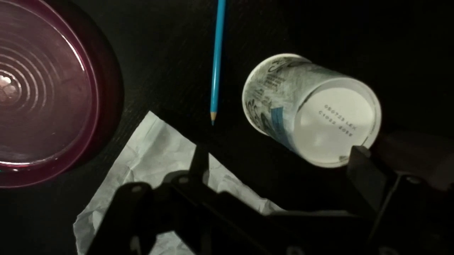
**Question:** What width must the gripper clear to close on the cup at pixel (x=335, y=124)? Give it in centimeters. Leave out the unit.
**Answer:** 6.0

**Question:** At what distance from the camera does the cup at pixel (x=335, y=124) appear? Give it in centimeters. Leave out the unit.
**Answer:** 16.7

